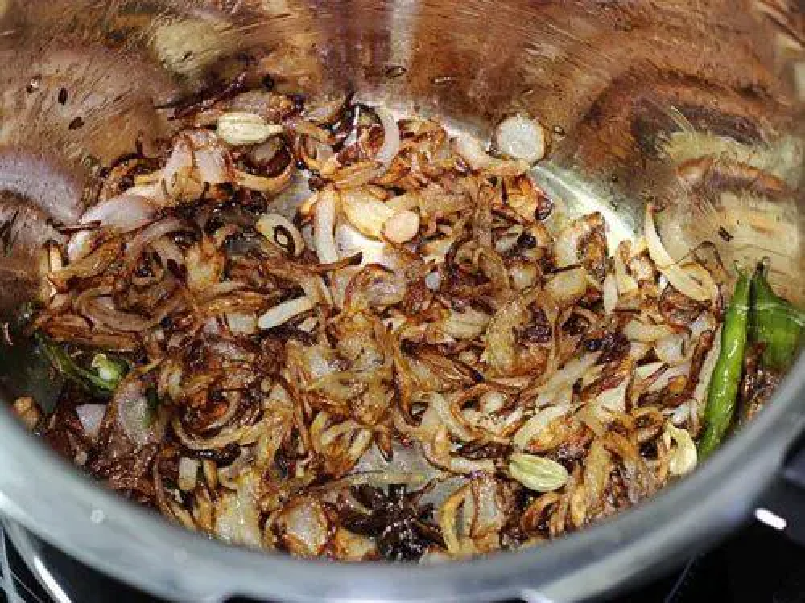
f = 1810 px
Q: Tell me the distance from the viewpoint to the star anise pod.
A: 42.7 centimeters.
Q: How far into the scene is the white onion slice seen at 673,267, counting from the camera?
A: 46.3 centimeters.
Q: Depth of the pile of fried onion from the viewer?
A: 44.4 centimeters.
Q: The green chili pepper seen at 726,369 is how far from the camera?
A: 42.7 centimeters.
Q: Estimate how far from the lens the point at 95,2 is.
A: 43.8 centimeters.
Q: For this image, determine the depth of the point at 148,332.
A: 44.5 centimeters.
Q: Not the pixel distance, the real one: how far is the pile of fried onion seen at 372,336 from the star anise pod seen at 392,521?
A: 4.7 centimeters.
